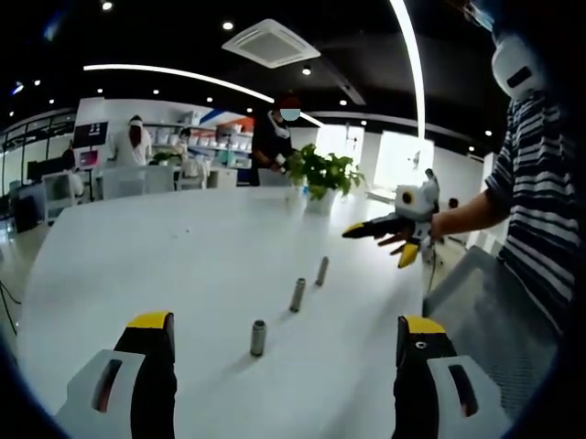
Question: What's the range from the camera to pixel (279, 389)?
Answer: about 152 mm

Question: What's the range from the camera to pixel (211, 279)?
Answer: about 321 mm

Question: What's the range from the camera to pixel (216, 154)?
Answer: about 4172 mm

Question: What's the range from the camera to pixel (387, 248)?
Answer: about 606 mm

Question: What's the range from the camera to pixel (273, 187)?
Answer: about 1613 mm

